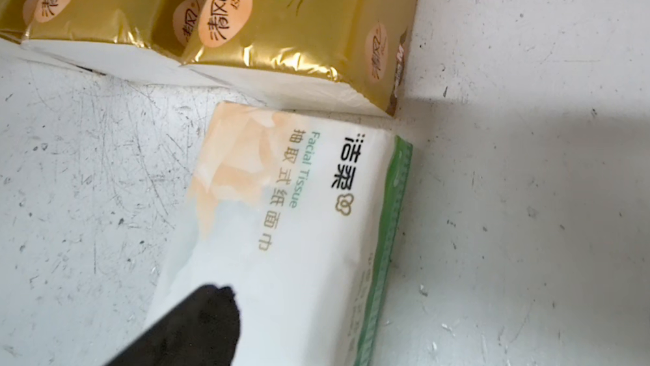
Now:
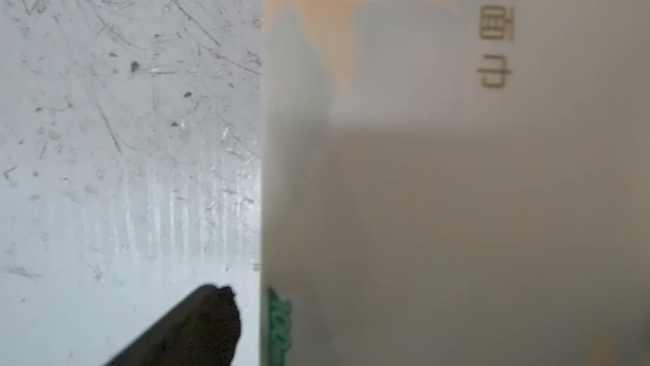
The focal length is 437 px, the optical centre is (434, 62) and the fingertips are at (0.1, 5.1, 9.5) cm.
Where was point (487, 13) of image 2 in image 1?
[269, 214]
